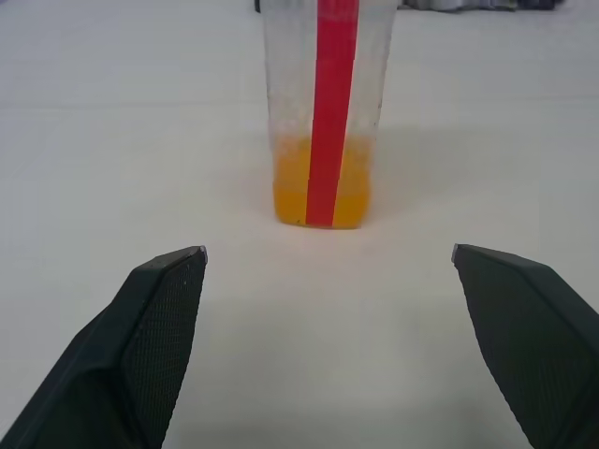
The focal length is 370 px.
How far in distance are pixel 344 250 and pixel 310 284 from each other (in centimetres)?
2.5

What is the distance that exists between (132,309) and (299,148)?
101 millimetres

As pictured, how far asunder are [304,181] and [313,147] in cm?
1.6

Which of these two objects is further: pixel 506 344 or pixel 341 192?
pixel 341 192

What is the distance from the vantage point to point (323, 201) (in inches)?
6.37

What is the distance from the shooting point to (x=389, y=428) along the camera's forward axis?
0.10m

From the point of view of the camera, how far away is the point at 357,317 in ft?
0.44

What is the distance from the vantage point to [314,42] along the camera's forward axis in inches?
4.84

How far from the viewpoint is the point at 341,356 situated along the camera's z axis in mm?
120

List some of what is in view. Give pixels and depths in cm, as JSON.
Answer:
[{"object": "little orange drink", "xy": [322, 192], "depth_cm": 15.9}]

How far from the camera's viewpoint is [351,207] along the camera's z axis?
0.17 meters

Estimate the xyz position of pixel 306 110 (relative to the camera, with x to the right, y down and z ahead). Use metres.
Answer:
(0.002, -0.044, 0.139)

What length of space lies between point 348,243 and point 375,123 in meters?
0.05

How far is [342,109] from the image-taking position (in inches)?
5.45

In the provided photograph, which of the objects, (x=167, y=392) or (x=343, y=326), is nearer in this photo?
(x=167, y=392)

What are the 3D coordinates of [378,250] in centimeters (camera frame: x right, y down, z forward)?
(3.4, 1.0, 16.2)

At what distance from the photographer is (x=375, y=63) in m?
0.13

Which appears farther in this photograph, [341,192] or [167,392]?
[341,192]
